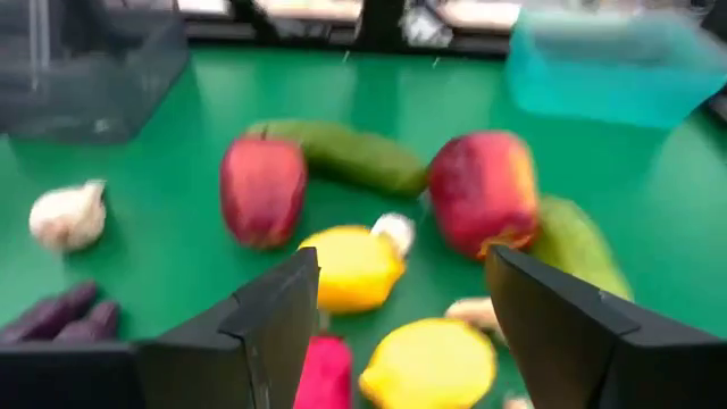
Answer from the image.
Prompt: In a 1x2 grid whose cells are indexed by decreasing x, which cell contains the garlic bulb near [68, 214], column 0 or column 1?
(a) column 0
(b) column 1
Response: b

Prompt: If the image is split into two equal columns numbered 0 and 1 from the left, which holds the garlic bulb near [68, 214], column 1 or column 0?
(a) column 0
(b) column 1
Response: a

